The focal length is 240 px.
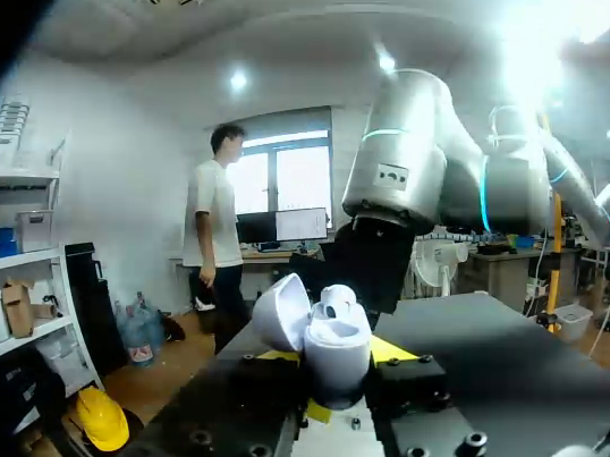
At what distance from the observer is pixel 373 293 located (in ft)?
0.62

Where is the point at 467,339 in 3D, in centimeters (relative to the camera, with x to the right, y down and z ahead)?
(30.2, 20.8, 33.6)

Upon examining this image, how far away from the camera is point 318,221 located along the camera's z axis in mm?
2593

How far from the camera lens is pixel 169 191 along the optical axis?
2590mm

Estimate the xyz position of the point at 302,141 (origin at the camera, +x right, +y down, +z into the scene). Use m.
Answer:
(-0.060, -1.174, 3.068)

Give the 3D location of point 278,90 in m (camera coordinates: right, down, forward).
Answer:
(-0.362, -1.643, 2.492)

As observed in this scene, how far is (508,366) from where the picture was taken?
0.22 m

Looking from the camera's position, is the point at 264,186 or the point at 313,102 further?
the point at 264,186

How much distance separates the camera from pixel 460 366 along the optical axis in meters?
0.26

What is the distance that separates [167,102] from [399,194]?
127.55 inches

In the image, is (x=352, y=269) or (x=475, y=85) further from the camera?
(x=475, y=85)

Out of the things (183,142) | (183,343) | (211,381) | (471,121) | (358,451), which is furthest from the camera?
(183,142)

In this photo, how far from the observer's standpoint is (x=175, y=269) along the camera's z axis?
101.91 inches

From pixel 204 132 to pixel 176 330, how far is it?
2.72 m

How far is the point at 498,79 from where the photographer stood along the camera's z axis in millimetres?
1655

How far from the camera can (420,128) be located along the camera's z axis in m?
0.20

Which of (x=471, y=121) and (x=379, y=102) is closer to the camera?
(x=379, y=102)

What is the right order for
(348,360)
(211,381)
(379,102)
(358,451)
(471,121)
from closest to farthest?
(348,360) < (358,451) < (379,102) < (211,381) < (471,121)

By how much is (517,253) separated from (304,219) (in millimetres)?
2076

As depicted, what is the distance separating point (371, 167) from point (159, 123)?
3.10 metres

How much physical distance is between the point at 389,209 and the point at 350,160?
2.84 metres

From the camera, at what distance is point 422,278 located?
1.05 meters

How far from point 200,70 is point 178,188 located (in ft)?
4.84
